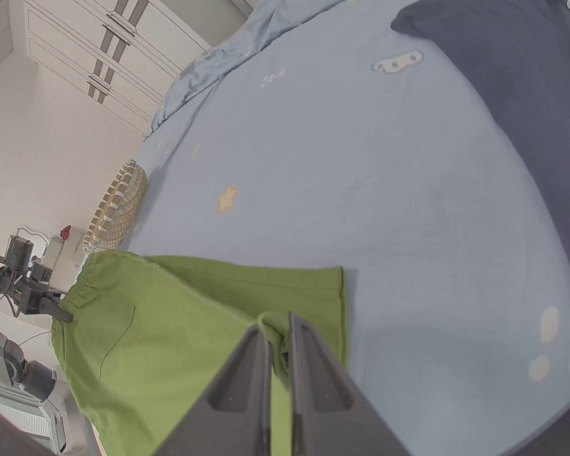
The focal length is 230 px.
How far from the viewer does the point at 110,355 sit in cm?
23.8

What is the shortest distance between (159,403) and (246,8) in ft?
6.336

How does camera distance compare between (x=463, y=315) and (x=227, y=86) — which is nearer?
(x=463, y=315)

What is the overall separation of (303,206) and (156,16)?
1512 mm

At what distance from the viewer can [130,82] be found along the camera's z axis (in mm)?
1381

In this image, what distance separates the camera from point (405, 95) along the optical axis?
16.2 centimetres

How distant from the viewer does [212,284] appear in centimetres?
20.1

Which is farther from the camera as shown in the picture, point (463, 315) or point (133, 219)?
point (133, 219)

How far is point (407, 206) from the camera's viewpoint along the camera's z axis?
0.433ft

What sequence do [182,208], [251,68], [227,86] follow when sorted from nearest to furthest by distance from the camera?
[182,208] < [251,68] < [227,86]

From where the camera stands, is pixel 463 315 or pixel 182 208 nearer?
pixel 463 315

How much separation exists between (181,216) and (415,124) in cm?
31.4

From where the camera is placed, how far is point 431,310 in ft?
0.337

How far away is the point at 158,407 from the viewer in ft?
0.555

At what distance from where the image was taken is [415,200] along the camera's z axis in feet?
0.427

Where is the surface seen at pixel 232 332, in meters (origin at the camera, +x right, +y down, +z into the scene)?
(-0.037, 0.077, 0.159)

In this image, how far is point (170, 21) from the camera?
0.887m

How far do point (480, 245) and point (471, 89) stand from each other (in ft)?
0.396

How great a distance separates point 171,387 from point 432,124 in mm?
302

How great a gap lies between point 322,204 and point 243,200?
0.100 meters

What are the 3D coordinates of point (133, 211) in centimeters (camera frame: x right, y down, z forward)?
(-34.4, -3.1, 45.9)

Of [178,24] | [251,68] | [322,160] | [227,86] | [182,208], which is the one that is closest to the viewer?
[322,160]

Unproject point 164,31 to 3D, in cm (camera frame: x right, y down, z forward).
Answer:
(-69.6, -113.2, 94.3)
